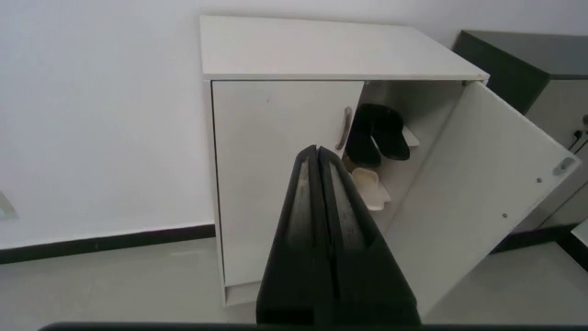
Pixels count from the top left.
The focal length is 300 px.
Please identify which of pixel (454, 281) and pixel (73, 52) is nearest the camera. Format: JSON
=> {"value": "pixel (73, 52)"}
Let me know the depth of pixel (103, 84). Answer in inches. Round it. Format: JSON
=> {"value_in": 25}
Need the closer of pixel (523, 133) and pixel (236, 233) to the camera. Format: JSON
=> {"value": "pixel (523, 133)"}
